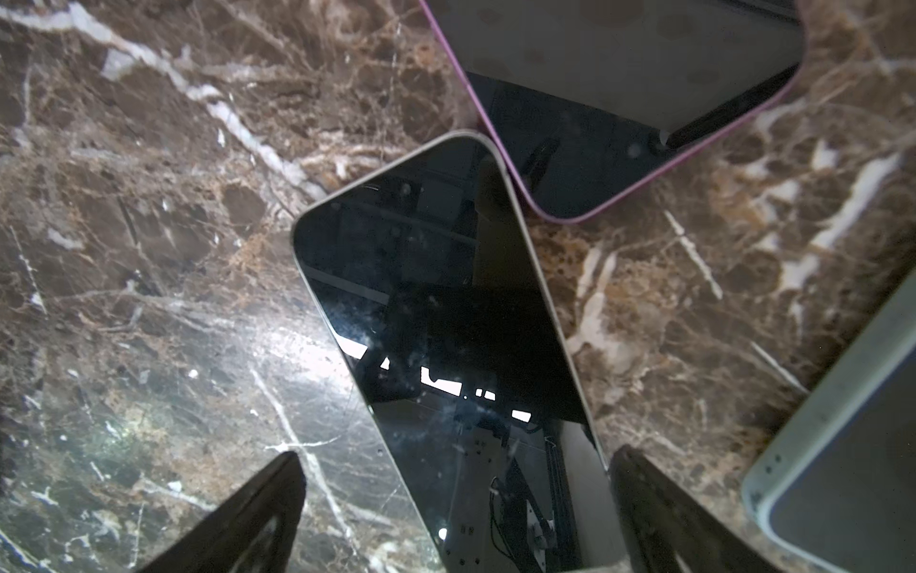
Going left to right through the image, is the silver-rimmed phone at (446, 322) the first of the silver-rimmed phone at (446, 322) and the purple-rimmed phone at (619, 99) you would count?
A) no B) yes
B
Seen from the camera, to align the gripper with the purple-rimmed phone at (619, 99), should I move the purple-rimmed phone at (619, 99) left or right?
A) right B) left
B
